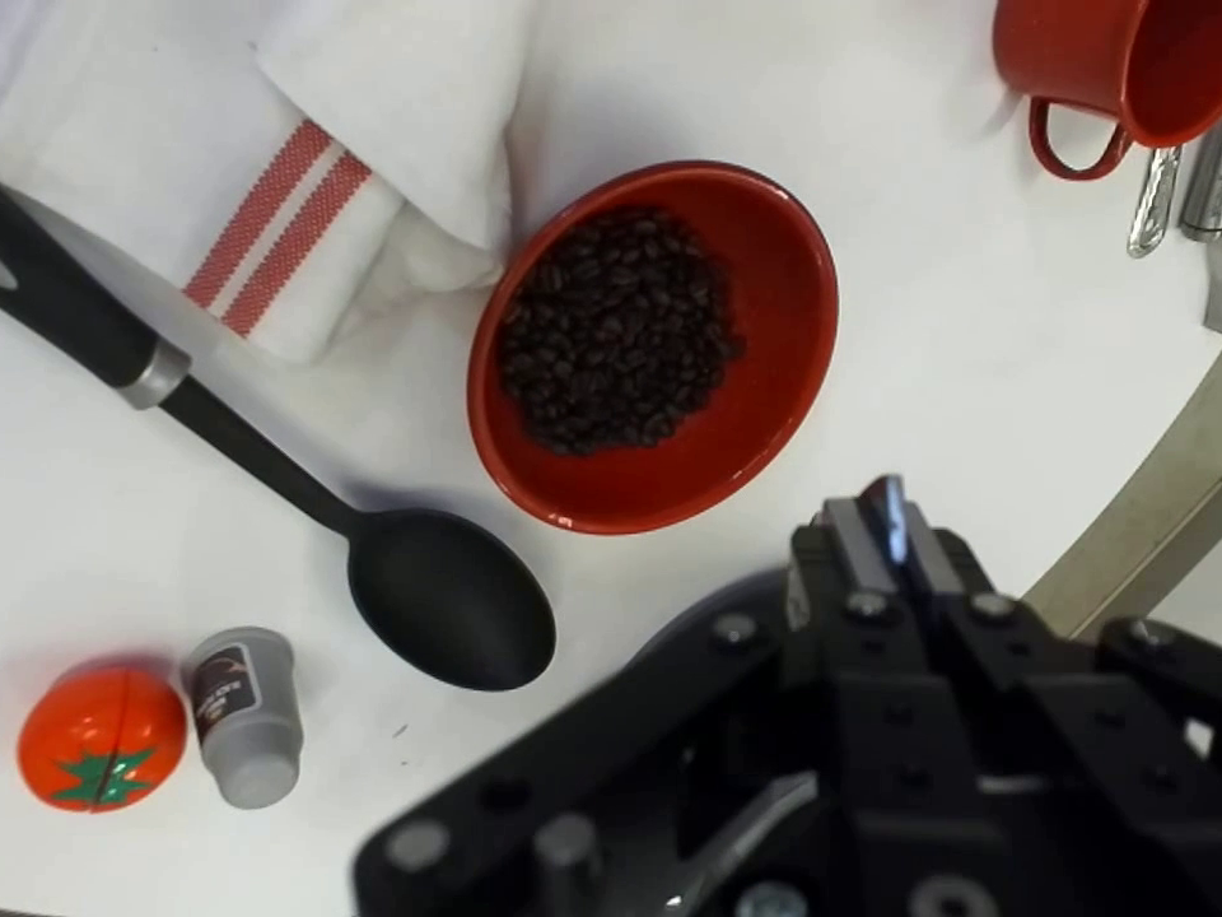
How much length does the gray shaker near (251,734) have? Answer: 0.078 m.
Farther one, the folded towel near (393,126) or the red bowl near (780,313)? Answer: The red bowl.
